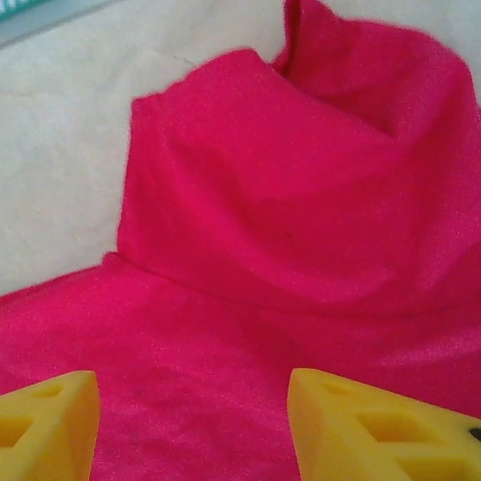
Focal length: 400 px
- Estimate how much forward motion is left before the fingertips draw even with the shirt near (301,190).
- About 0.12 metres
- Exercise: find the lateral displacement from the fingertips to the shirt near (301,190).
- 0.06 metres to the right
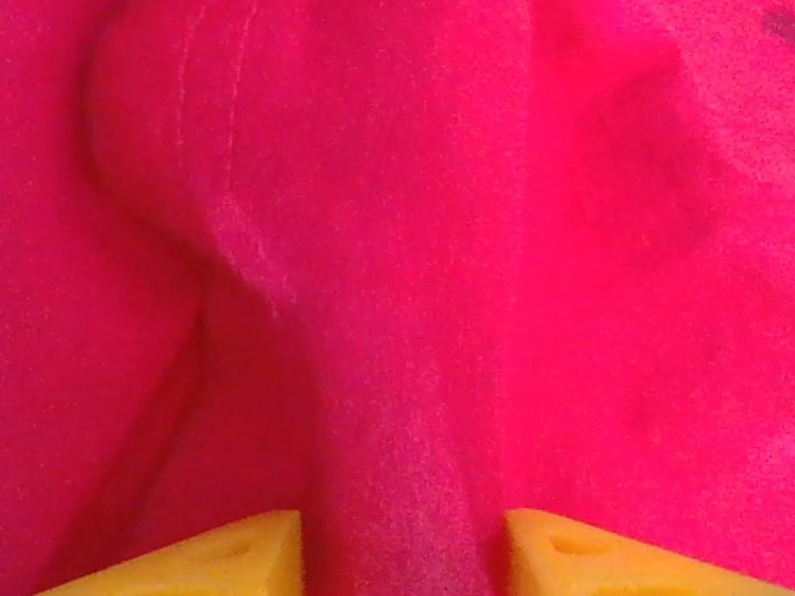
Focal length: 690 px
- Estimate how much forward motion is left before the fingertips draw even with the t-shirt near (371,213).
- About 0.02 metres
